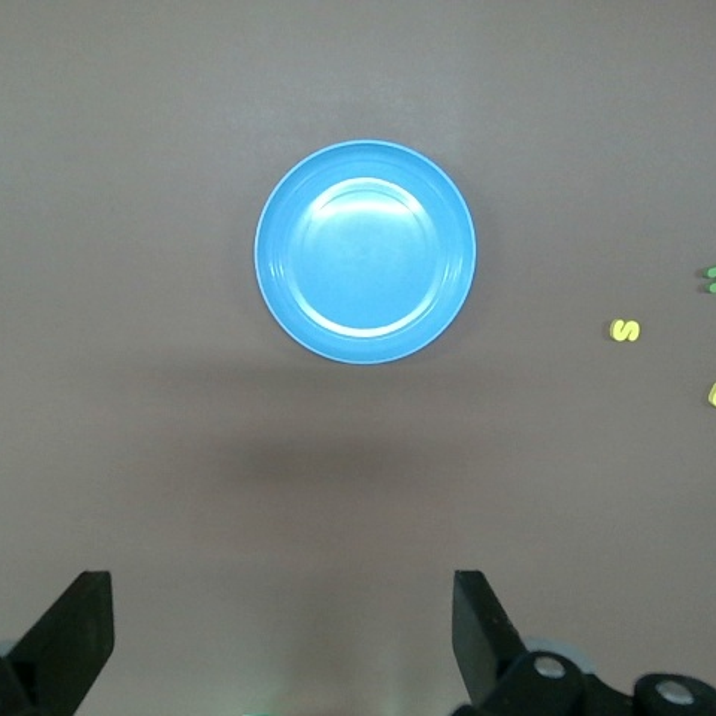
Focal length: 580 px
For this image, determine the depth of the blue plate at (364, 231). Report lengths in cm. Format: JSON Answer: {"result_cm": 53.2}
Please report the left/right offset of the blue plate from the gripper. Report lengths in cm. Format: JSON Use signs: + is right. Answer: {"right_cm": 5.0}
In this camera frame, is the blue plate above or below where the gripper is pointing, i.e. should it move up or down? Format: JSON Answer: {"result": "up"}
